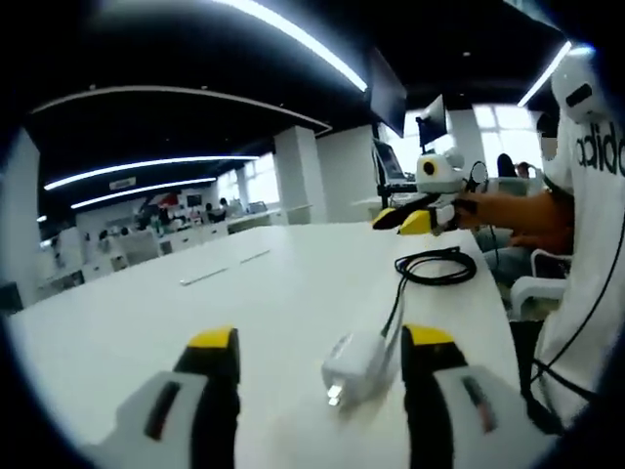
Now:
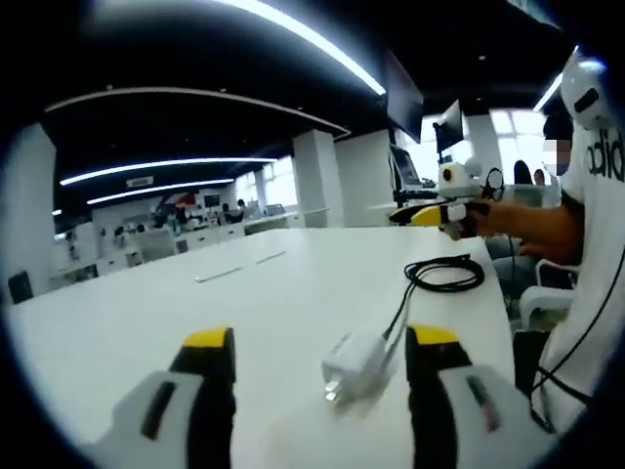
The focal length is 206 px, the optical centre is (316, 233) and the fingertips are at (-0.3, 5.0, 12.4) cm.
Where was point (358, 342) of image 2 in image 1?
[358, 343]
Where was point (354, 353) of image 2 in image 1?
[355, 355]
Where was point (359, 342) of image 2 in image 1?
[359, 343]
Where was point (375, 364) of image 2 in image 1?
[377, 365]
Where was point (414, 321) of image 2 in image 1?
[409, 320]
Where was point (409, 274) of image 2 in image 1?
[400, 268]
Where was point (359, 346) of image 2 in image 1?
[359, 347]
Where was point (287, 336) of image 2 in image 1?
[279, 339]
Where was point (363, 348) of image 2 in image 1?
[364, 349]
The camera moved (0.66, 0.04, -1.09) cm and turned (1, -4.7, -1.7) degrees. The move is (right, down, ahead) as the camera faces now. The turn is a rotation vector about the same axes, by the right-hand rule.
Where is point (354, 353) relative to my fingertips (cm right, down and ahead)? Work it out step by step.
In image 1: (355, 355)
Lens distortion: too large to triangulate
Depth ≈ 13.3 cm
Right of the camera ≈ 2.8 cm
Down from the camera ≈ 8.9 cm
From the fingertips = (right, down, depth) - fingertips = (2.8, 8.9, 13.3) - (-0.3, 5.0, 12.4) = (3.1, 3.9, 0.9) cm
Between the fingers? no
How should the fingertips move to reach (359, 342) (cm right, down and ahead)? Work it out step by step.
In image 1: (359, 343)
Lens distortion: too large to triangulate
Depth ≈ 14.6 cm
Right of the camera ≈ 3.5 cm
Down from the camera ≈ 8.7 cm
From the fingertips = (right, down, depth) - fingertips = (3.5, 8.7, 14.6) - (-0.3, 5.0, 12.4) = (3.8, 3.7, 2.2) cm
Between the fingers? no
